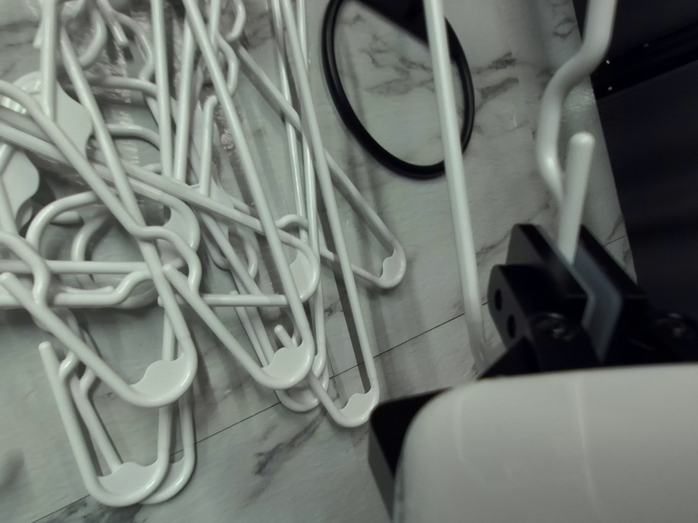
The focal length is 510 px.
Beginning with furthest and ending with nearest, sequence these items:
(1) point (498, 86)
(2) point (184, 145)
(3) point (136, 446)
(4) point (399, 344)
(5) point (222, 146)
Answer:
(1) point (498, 86) > (4) point (399, 344) > (5) point (222, 146) > (2) point (184, 145) > (3) point (136, 446)

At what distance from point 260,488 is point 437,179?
0.267 metres

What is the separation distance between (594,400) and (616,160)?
748 millimetres

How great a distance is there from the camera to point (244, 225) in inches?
11.44

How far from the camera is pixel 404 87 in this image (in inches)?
16.17

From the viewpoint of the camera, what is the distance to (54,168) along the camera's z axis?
0.773 ft

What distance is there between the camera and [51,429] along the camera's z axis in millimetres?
224

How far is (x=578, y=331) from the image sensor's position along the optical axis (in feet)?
0.363

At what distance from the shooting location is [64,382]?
0.228 metres

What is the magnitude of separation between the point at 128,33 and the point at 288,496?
0.270 meters

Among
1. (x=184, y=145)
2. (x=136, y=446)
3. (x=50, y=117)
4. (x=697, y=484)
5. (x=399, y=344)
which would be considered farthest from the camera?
(x=399, y=344)

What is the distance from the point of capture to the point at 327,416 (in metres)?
0.321

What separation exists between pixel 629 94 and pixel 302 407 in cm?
63.5

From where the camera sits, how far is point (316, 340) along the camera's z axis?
1.042ft

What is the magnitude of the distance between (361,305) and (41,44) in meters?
0.231

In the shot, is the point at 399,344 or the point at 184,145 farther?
the point at 399,344

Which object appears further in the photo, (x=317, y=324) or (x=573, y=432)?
(x=317, y=324)

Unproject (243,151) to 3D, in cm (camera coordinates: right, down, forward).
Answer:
(-6.0, -6.3, 29.4)

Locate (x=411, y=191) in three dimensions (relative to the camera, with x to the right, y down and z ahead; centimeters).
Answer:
(4.8, -5.4, 39.9)

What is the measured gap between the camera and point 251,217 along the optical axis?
0.299 meters

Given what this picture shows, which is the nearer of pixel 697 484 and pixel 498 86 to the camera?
pixel 697 484

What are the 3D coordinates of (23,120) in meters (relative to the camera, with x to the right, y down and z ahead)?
(-0.142, -0.061, 0.221)

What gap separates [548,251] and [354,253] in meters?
0.224
